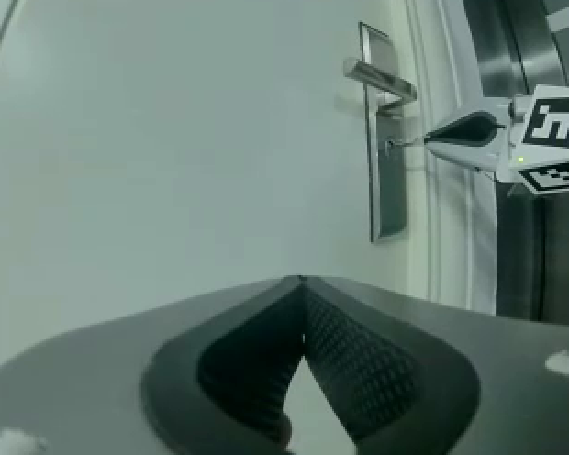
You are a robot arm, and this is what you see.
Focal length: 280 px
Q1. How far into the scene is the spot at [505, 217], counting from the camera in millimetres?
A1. 511 mm.

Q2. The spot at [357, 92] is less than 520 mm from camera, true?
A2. Yep.

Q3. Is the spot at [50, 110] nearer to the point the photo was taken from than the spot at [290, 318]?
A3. Nope.

